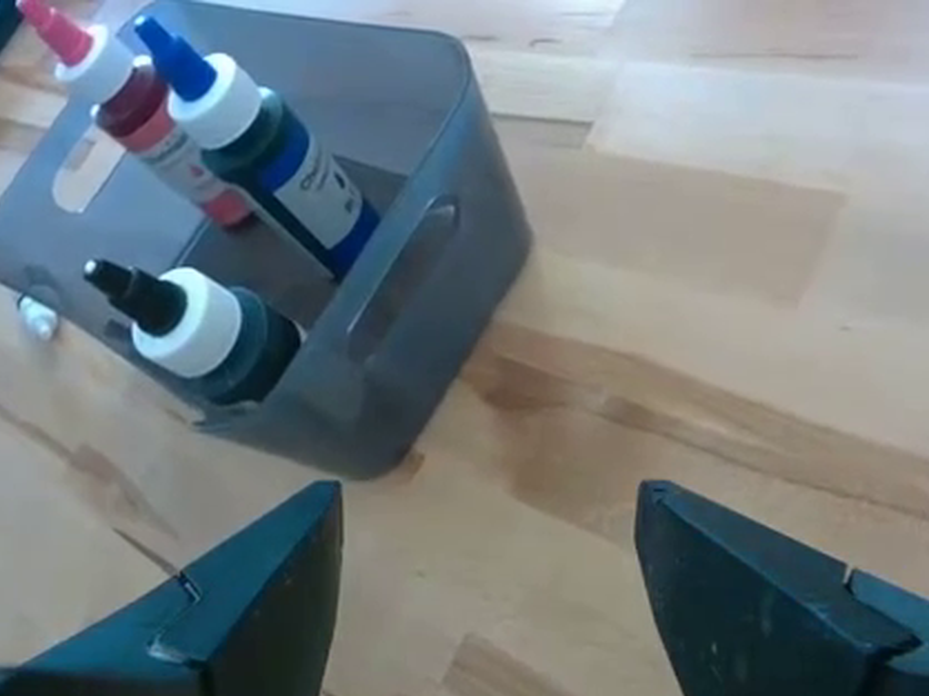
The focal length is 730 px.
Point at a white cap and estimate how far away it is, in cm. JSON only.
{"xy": [190, 352], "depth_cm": 19.2}
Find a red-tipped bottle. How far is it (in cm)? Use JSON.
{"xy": [112, 78], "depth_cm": 27.6}
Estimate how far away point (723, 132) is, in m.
0.255
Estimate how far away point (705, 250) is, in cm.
24.2
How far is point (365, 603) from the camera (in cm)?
24.8
